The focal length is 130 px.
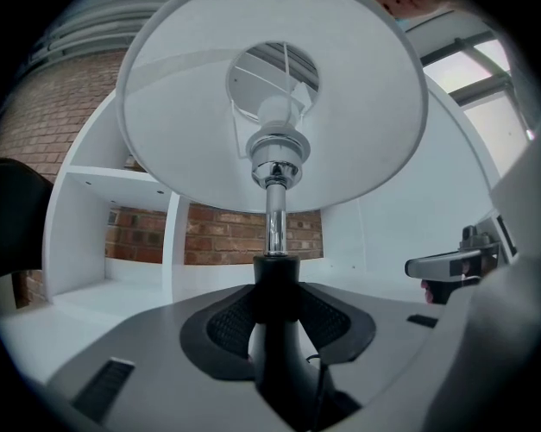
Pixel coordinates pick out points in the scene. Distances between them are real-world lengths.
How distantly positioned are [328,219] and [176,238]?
723 millimetres

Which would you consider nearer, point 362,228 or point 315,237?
point 362,228

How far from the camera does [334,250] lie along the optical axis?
2.159 ft

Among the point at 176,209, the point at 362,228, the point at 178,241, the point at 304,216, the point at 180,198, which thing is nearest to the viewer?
the point at 176,209

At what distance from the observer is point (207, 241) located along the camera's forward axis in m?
0.48

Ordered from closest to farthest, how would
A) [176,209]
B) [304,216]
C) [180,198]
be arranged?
[176,209] < [180,198] < [304,216]

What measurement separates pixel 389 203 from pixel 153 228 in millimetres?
1076

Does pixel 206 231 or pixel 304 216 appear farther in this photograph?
pixel 304 216

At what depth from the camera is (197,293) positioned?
35.0cm

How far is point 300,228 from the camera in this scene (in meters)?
0.74

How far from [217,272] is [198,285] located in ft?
0.25

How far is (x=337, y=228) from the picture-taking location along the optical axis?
0.66 meters

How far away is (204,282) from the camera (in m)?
0.38

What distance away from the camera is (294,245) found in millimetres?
694

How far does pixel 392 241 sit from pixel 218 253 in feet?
2.42

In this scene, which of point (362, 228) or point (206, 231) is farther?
point (362, 228)

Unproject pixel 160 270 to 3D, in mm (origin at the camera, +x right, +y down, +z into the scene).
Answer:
(-330, 163, 308)

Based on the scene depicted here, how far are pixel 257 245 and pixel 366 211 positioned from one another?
54.0 centimetres

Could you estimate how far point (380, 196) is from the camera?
1.789 ft

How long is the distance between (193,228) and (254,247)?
269mm

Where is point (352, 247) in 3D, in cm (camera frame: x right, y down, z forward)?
(40.4, 15.4, 57.0)

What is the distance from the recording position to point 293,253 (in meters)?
0.68

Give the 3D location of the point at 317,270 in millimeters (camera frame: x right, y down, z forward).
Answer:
(247, 285, 628)
